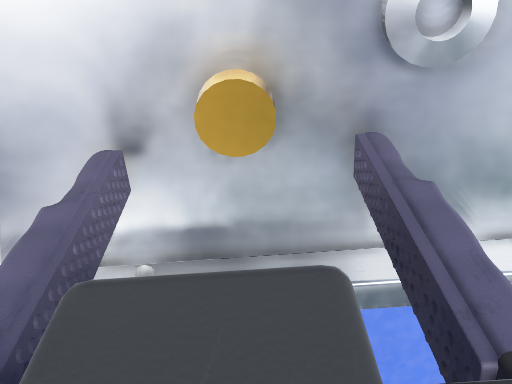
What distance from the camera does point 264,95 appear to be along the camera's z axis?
0.155 m

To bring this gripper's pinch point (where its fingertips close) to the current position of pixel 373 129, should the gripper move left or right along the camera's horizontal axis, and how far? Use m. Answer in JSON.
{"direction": "right", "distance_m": 0.049}

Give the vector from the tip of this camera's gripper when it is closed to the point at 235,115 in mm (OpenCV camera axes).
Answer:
(-1, -15, -10)

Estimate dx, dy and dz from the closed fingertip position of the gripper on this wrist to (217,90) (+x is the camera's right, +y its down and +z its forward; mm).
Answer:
(-7, -23, -14)

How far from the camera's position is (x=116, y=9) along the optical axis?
0.152 metres

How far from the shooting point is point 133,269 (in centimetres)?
19.8

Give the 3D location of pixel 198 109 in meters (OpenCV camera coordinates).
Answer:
(-0.019, -0.028, 0.157)

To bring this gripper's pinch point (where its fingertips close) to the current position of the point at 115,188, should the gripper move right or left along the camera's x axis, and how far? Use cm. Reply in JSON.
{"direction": "left", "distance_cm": 4.0}

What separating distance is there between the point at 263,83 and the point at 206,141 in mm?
28

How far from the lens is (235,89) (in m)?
0.154

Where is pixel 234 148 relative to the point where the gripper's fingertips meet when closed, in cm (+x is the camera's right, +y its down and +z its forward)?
(-0.2, -0.5, -0.4)

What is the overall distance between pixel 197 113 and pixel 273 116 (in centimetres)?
2.6

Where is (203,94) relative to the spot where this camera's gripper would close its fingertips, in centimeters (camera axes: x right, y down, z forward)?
(-1.2, -2.2, -1.4)

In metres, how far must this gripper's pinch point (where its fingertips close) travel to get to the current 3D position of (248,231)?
0.039

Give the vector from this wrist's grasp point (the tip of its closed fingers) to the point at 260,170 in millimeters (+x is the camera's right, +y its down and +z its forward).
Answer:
(7, 2, 14)

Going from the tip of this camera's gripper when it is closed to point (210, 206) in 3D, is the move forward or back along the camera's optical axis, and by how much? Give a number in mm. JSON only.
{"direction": "forward", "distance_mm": 21}

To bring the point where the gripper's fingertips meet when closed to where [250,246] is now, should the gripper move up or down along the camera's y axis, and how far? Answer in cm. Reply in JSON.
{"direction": "down", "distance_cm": 3.4}

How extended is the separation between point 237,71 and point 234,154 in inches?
1.12

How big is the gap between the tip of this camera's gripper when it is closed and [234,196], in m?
0.023

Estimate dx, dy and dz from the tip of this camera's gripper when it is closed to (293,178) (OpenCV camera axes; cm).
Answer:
(2.0, 0.5, 1.6)
